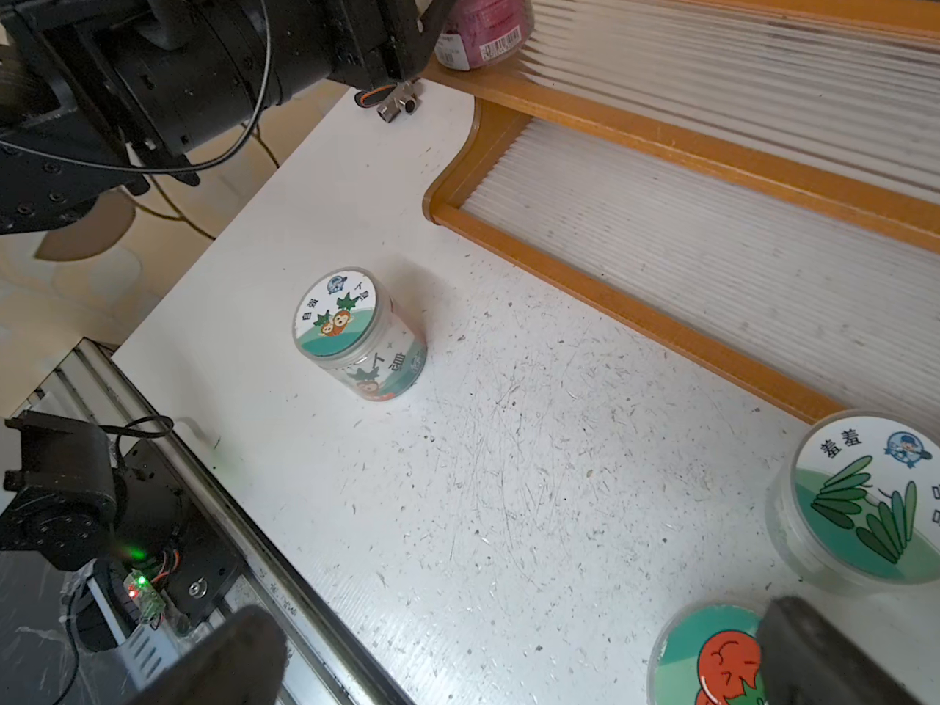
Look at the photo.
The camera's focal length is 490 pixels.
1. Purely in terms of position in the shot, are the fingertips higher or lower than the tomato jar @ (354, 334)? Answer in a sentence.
In the shot, the fingertips appear lower than the tomato jar @ (354, 334).
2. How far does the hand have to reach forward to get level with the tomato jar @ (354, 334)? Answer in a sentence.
Looking down the gripper's axis, the fingertips are behind the tomato jar @ (354, 334) by 291 millimeters.
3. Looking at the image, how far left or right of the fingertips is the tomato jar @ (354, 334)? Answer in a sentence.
The left/right displacement of the tomato jar @ (354, 334) relative to the tool tip is 125 millimeters to the left.
